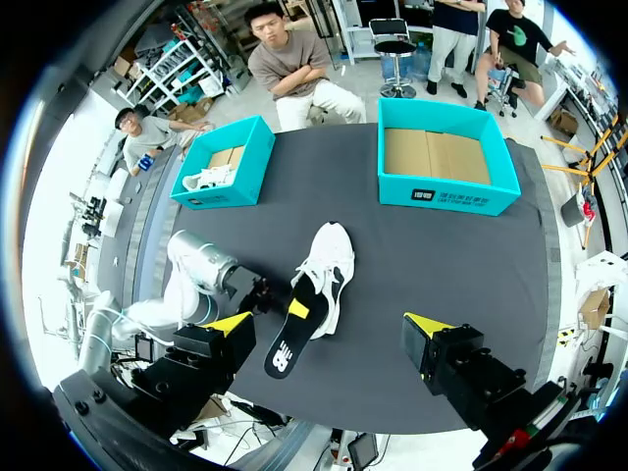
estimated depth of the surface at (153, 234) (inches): 37.7
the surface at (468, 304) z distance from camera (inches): 16.7
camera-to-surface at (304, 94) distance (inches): 43.0
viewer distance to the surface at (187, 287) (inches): 15.1
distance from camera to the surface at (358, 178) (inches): 23.1
